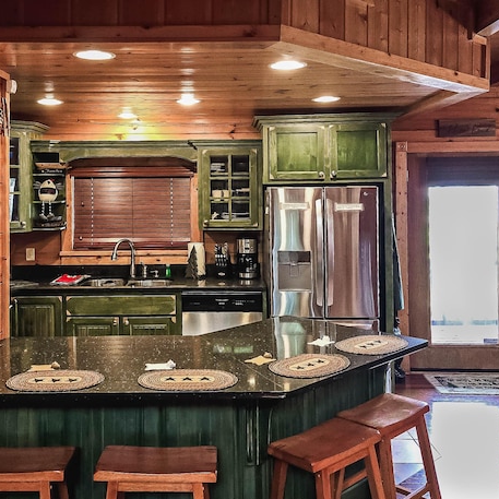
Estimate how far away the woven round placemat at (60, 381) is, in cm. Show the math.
Edge pixels: (6, 381), (104, 381)
Physical size ≈ 38.6 cm
Size in pixels = 104 - 6 = 98 px
Focal length ≈ 650 px
Depth = focal length × physical size / size in pixels = 650 × 38.6 / 98 = 256.0 cm
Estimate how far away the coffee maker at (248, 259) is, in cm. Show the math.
Edge pixels: (247, 238), (248, 279)
Physical size ≈ 37.2 cm
Size in pixels = √((248 - 247)² + (279 - 238)²) = 41 px
Depth = focal length × physical size / size in pixels = 650 × 37.2 / 41 = 589.8 cm
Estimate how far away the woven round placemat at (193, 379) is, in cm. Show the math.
Edge pixels: (137, 380), (237, 380)
Physical size ≈ 39.9 cm
Size in pixels = 237 - 137 = 100 px
Depth = focal length × physical size / size in pixels = 650 × 39.9 / 100 = 259.4 cm
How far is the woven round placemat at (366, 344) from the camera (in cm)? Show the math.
Edge pixels: (334, 346), (407, 344)
Physical size ≈ 36.6 cm
Size in pixels = √((407 - 334)² + (346 - 344)²) = 73 px
Depth = focal length × physical size / size in pixels = 650 × 36.6 / 73 = 325.9 cm
